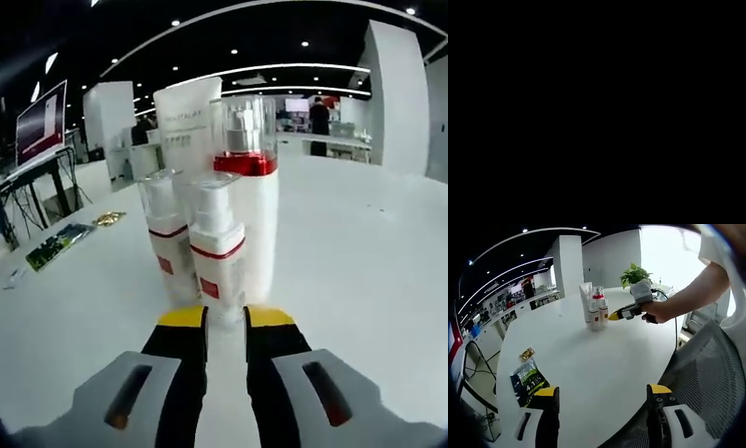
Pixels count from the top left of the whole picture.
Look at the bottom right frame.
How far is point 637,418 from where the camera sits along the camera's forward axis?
13.8 centimetres

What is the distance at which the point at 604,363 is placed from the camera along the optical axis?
10.02 inches

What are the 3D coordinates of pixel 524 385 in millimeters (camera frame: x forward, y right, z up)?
(189, -210, -121)

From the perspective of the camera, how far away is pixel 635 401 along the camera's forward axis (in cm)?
16.8

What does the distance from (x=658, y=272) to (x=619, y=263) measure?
1.11 meters

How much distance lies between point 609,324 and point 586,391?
297 millimetres

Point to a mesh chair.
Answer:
(709,374)

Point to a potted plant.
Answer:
(636, 279)

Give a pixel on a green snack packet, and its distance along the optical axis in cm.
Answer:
(528,380), 20.4 cm

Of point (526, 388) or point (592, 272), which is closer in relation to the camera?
point (526, 388)

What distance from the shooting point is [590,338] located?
1.139 ft

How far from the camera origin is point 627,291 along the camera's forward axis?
3.730 ft

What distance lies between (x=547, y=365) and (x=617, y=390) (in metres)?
0.21

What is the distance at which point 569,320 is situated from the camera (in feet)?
1.57

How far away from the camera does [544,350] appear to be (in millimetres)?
303

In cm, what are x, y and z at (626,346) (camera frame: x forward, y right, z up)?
(30.4, 7.9, -1.5)

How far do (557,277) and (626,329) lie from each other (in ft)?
9.63

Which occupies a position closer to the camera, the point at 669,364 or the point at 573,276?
the point at 669,364

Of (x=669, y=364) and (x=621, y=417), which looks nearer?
(x=621, y=417)

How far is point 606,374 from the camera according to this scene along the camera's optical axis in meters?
0.23

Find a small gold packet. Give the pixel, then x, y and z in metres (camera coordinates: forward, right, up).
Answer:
(526, 353), at (0.289, -0.282, -0.046)
